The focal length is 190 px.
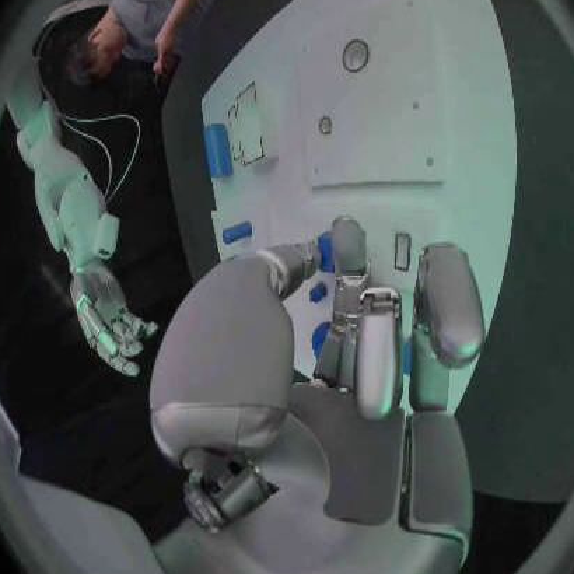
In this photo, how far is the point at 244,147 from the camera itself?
19.0cm

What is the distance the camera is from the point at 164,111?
0.413 meters

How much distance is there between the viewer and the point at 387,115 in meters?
0.088

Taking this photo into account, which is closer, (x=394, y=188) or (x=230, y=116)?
(x=394, y=188)

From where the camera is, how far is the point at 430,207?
9.5 cm

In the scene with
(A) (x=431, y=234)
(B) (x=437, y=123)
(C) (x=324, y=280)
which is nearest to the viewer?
(B) (x=437, y=123)

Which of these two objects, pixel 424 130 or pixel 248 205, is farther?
pixel 248 205

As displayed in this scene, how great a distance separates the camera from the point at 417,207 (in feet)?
0.333

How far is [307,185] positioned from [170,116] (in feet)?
1.674

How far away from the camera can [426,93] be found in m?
0.066

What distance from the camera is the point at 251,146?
7.05 inches

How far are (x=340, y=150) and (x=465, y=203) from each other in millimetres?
94

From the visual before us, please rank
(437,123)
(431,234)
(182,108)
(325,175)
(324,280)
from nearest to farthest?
(437,123) < (431,234) < (325,175) < (324,280) < (182,108)

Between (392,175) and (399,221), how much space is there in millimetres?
27

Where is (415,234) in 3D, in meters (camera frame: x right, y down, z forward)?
(0.088, -0.028, 0.108)

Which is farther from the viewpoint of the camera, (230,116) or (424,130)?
(230,116)

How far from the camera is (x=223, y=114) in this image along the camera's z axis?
0.220 meters

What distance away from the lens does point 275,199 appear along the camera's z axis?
202 millimetres

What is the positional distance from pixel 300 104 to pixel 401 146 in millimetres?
97

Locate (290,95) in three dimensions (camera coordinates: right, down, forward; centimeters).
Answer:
(0.0, -14.4, 14.2)

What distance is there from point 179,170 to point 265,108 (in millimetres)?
376

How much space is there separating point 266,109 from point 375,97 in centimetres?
11.6

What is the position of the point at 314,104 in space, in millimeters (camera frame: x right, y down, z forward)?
(20, -120, 125)
